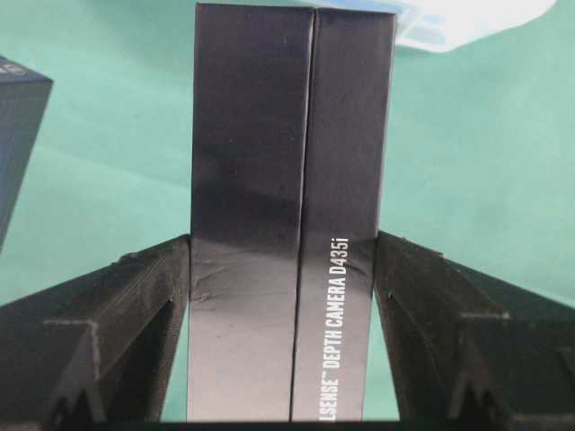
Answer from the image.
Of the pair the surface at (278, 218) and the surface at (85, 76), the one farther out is the surface at (85, 76).
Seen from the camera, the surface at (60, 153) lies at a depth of 436 mm.
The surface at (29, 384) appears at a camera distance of 79 mm.
